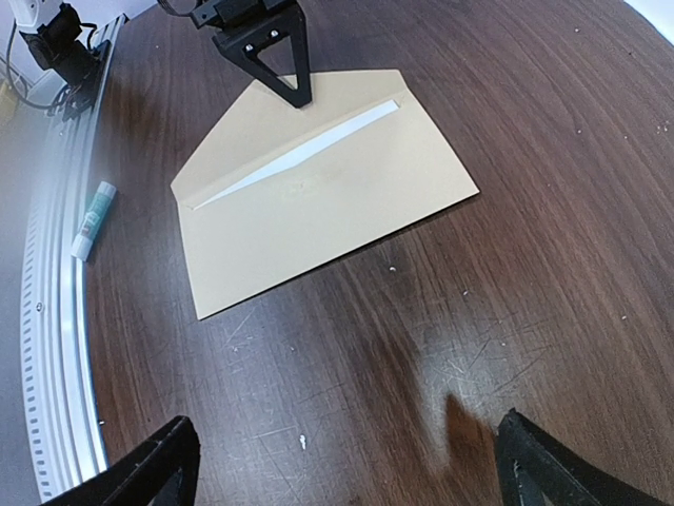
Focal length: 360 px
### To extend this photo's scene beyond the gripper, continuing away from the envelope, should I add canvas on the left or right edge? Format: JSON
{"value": "right"}

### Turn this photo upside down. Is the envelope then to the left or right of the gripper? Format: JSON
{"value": "right"}

